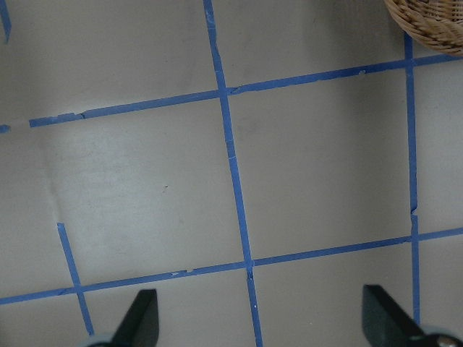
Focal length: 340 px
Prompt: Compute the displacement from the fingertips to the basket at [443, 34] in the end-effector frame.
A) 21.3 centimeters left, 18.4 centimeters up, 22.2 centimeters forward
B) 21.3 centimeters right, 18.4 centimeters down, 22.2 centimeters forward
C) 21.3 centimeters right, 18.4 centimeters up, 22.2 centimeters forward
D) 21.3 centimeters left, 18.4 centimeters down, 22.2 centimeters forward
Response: C

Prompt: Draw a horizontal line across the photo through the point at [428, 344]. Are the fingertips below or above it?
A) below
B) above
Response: B

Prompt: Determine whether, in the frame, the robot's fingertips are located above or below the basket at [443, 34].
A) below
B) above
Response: A

